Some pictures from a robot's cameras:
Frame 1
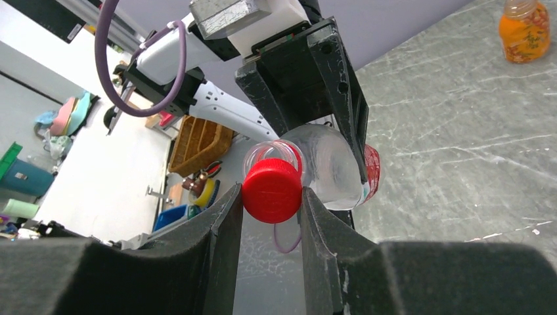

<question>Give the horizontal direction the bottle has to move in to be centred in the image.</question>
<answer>left</answer>
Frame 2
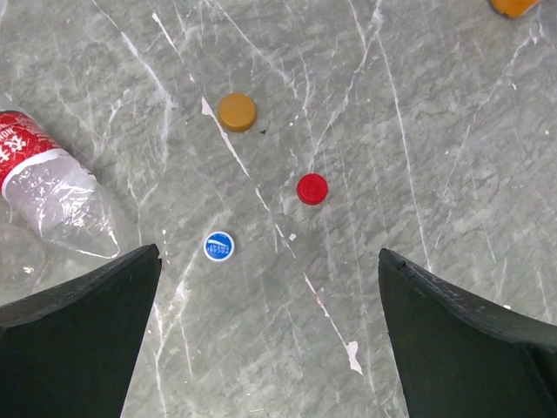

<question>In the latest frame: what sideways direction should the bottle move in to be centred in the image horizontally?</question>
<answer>right</answer>
